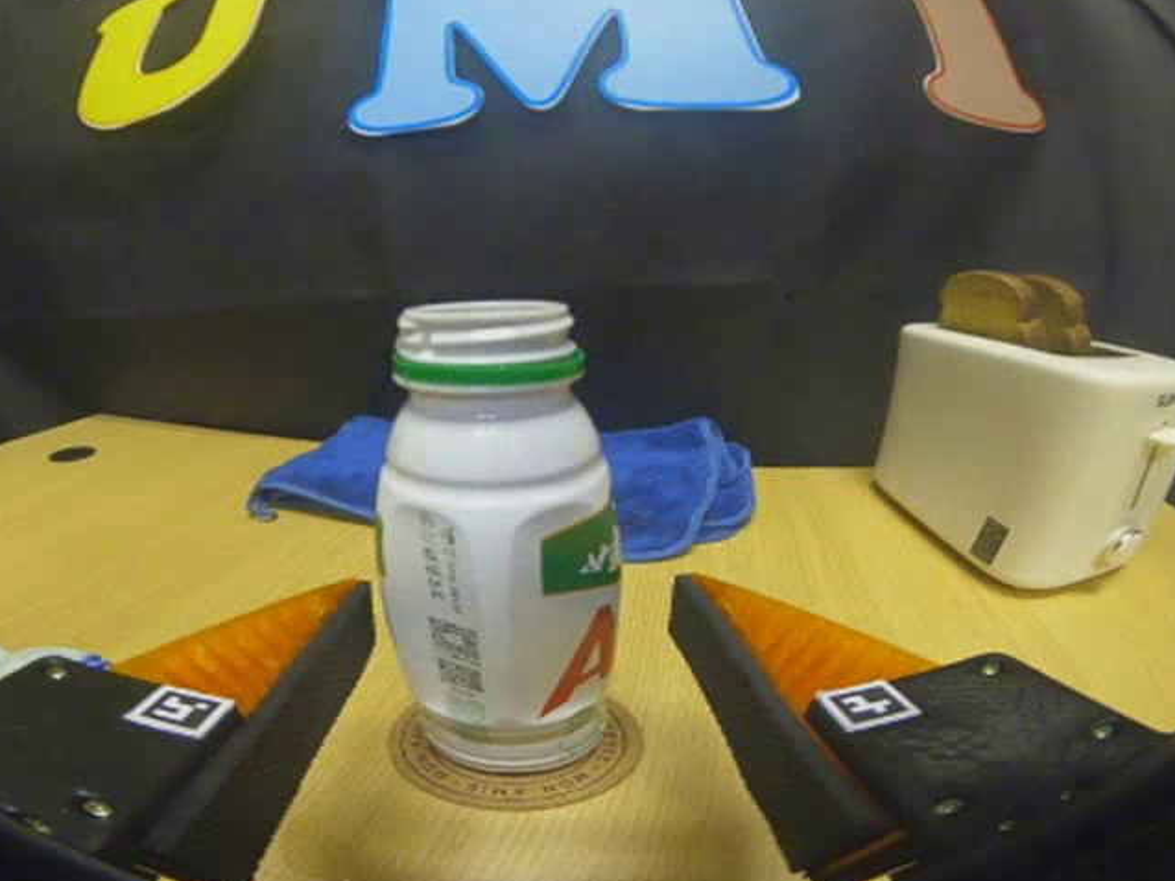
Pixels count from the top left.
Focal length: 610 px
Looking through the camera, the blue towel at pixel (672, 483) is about 14.8 in away.
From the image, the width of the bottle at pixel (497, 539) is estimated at 2.2 in.
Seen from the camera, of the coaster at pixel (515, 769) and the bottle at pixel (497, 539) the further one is the coaster.
